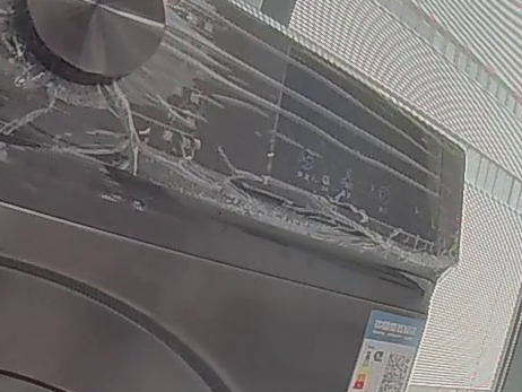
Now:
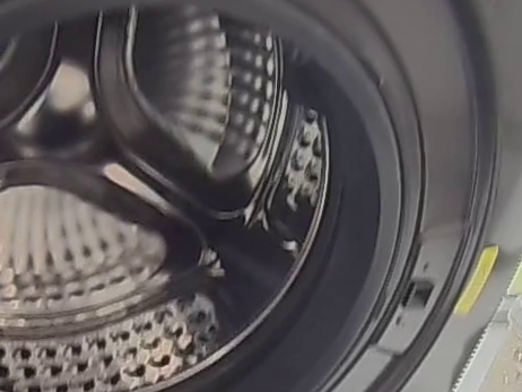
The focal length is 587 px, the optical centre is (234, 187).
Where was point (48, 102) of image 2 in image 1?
out of view
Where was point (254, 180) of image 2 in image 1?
out of view
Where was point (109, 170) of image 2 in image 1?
out of view
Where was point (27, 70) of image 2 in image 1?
out of view
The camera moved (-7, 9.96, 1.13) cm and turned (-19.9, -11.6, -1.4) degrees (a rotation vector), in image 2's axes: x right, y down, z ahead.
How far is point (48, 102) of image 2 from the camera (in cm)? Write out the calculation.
Match in image 1: out of view, so can't triangulate
Depth by eye: about 51.6 cm
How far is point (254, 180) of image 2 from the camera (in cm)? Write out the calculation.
Match in image 1: out of view, so can't triangulate
Depth by eye: about 66.8 cm
